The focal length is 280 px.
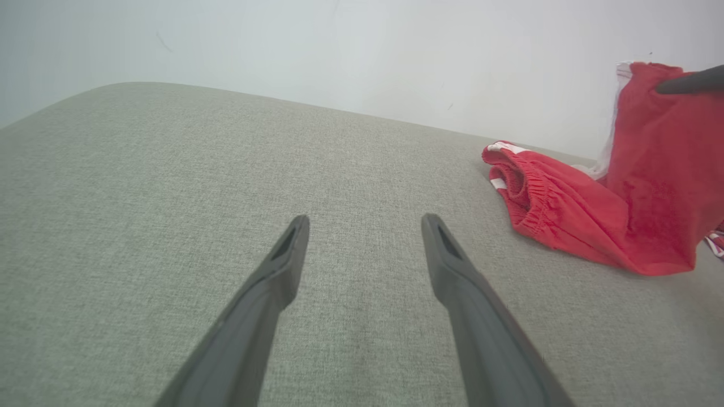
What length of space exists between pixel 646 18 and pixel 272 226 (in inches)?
31.36

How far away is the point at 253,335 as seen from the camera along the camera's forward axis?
6.4cm

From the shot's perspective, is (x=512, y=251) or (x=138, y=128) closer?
(x=512, y=251)

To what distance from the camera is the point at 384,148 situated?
1.065ft

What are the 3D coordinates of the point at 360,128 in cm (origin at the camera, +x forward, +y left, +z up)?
(36.3, 0.4, 11.5)

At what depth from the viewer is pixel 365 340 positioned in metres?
0.16

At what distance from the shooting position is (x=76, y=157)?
227 millimetres

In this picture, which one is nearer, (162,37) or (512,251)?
(512,251)

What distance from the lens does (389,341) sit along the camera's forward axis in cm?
16.5

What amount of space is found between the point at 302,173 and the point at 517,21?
0.54 m

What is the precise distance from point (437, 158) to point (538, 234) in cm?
14.5

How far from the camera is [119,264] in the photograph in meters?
0.17

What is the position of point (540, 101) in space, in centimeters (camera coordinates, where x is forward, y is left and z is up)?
(59.9, -39.5, 25.5)

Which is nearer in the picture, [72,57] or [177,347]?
[177,347]

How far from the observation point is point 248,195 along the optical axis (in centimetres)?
22.5

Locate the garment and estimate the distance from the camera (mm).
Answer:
[566, 210], 234 mm

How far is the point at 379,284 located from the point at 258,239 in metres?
0.09

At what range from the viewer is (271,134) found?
0.999 ft
